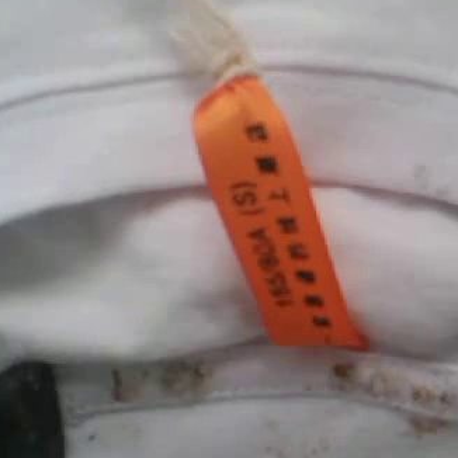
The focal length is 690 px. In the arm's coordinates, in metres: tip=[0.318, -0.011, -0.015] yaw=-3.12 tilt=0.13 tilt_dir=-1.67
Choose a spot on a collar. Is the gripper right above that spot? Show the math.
Collar: at (437, 115)
Spot straight below the gripper: (329, 384)
Error right in the picture: about 0.018 m
Error up in the picture: about 0.050 m
Picture right, in the arm's axes = (cos(yaw), sin(yaw)) = (cos(-3.12), sin(-3.12)) = (-1.000, -0.022)
Picture up, in the arm's axes = (-sin(yaw), cos(yaw)) = (0.022, -1.000)
Move = error right * picture right + error up * picture up = 0.018 * (-1.000, -0.022) + 0.050 * (0.022, -1.000) = (-0.017, -0.050) m
Goal = tip + move = (0.318, -0.011) + (-0.017, -0.050) = (0.301, -0.061) m
Length of the move = sqrt((-0.017)^2 + (-0.050)^2) = 0.053 m
Lined up (within 0.02 m)? 0.053 >= 0.02, so no
